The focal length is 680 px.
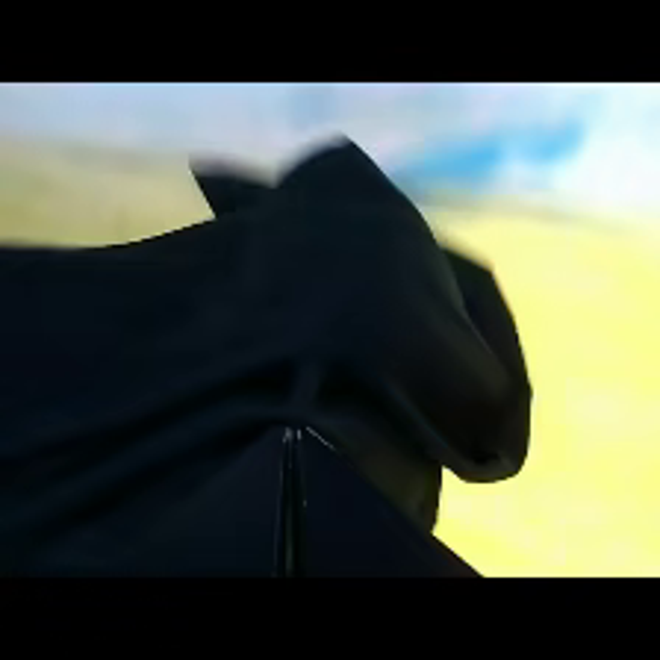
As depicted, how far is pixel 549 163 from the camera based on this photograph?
0.332 metres

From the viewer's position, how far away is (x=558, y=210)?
32.6 cm

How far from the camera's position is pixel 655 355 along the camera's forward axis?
0.957 feet
